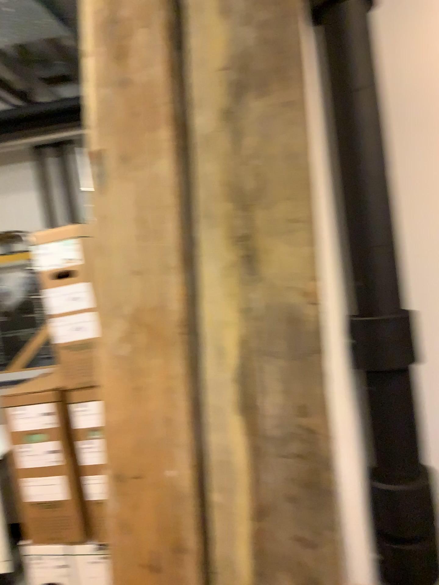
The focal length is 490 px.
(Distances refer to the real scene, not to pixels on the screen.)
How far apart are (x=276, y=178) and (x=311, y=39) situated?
0.32m

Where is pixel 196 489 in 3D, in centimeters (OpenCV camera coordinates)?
(-5, 46, 109)

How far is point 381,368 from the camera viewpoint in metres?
1.34

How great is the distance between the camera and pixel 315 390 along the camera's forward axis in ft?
3.28

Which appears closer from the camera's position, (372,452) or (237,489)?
(237,489)

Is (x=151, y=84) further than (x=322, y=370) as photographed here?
Yes

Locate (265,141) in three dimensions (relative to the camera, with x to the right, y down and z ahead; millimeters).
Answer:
(102, -316, 1064)

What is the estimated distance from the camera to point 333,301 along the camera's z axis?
107cm

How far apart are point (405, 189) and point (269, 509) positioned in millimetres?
1024

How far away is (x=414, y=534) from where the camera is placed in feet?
5.31

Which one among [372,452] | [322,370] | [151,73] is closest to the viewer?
[322,370]

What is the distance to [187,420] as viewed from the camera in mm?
1107

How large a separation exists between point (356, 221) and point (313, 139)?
0.31 m

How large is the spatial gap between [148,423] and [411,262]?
0.93 meters

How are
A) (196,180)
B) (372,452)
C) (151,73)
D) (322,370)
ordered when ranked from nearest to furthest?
(322,370), (196,180), (151,73), (372,452)

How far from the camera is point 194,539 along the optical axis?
1.09 m

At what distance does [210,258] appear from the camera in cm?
107

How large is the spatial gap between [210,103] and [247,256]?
362mm

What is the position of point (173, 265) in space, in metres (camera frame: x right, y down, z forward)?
(-0.11, -0.05, 1.14)

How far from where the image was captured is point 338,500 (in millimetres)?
1105

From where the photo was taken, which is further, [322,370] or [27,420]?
[27,420]

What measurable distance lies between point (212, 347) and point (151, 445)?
315 mm

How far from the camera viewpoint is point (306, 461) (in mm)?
1035
